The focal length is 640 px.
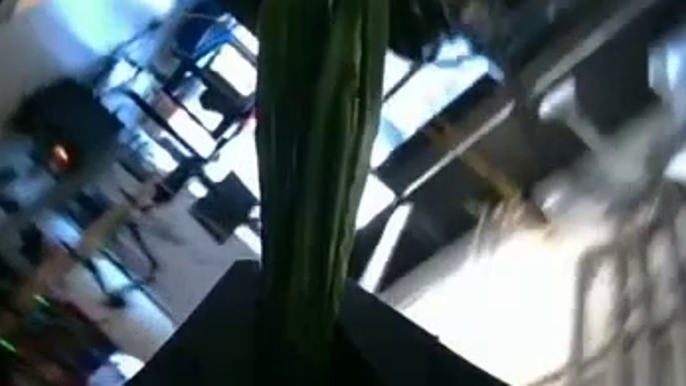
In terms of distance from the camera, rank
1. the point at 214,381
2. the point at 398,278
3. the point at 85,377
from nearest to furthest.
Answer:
the point at 214,381
the point at 85,377
the point at 398,278

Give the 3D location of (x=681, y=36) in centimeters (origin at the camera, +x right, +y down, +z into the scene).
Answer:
(190.1, -89.5, 401.6)

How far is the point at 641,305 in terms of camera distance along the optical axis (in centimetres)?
320.3

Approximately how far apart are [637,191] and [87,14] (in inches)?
122.98

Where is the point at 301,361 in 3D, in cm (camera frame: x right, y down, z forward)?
(-0.6, 2.2, 8.4)

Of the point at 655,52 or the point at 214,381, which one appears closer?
the point at 214,381

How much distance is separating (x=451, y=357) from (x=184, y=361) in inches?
1.16

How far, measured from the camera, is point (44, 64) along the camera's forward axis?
315.8 centimetres

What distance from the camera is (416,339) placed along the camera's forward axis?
0.078 metres

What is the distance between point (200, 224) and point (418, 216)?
1724mm

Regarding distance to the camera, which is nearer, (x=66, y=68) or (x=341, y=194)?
(x=341, y=194)

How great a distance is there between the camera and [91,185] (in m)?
3.762

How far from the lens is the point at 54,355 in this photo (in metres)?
3.725

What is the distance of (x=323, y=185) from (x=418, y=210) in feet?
16.391

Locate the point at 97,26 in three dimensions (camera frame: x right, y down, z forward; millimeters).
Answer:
(-1361, -927, 3397)

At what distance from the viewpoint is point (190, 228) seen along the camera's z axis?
13.697 ft

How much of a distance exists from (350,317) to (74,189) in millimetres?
3953

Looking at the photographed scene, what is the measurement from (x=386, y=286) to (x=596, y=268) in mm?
1794

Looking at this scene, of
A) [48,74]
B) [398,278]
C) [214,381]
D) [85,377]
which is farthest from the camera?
[398,278]

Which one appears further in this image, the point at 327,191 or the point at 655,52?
the point at 655,52

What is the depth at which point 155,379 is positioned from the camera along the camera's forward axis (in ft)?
0.209

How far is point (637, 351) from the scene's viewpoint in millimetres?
3088

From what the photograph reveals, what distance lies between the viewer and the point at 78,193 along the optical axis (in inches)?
146.57
